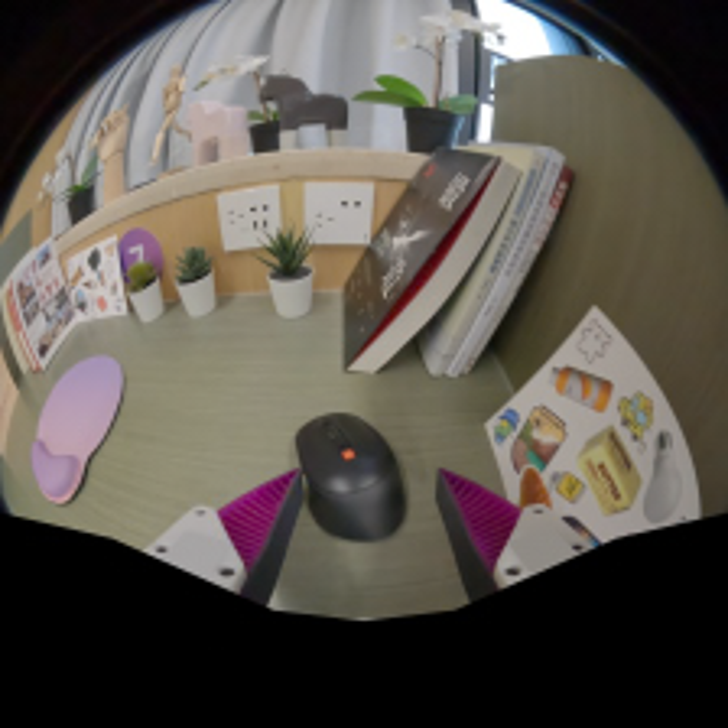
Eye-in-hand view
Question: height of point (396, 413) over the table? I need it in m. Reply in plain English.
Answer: Its height is 0.000 m.

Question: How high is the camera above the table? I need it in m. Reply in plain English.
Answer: The camera is at 0.209 m.

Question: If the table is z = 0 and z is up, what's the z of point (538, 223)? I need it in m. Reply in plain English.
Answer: It's 0.177 m up.

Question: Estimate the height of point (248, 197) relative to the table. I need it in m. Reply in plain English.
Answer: It's 0.153 m up.

